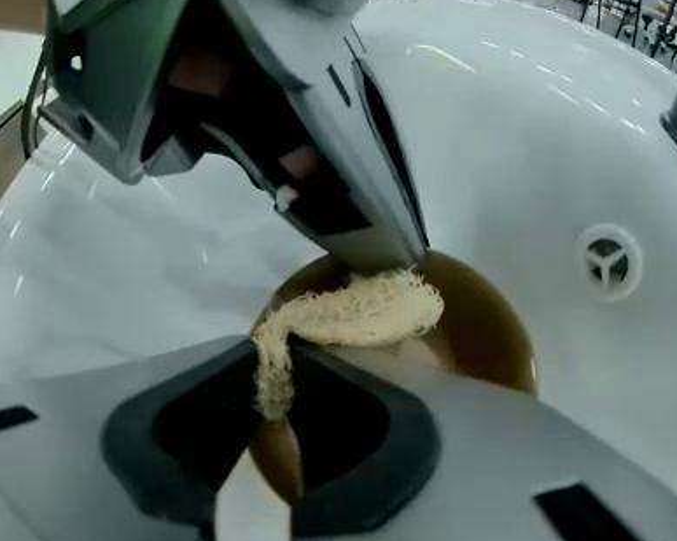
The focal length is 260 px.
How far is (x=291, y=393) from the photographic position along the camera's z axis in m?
0.08

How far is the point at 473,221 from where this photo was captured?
140mm

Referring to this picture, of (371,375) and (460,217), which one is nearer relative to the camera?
(371,375)

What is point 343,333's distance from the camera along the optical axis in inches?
3.35

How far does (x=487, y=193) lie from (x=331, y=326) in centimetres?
10.9

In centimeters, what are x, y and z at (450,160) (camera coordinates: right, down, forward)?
(7.0, -6.2, 14.7)

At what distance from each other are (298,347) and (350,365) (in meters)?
0.02

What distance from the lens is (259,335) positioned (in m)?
0.09

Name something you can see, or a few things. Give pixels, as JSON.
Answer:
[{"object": "drain", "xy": [609, 265]}, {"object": "brown bowl", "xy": [497, 331]}]

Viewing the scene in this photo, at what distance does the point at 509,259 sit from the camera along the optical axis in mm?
123

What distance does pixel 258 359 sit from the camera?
81 millimetres

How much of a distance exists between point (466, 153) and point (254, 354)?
0.15 m

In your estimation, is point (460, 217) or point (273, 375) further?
point (460, 217)

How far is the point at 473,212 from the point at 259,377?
0.429ft

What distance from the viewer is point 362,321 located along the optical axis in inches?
3.41

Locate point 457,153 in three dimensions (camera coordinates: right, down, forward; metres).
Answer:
(0.073, -0.065, 0.142)

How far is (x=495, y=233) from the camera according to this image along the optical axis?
0.423 ft
